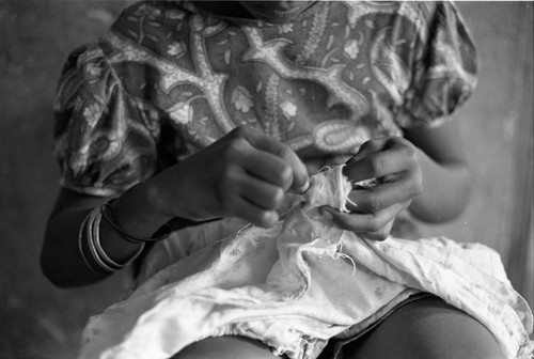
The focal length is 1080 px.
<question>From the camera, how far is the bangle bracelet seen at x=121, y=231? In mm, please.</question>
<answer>1087 mm</answer>
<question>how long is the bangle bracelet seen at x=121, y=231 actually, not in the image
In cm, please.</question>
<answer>6.5 cm</answer>
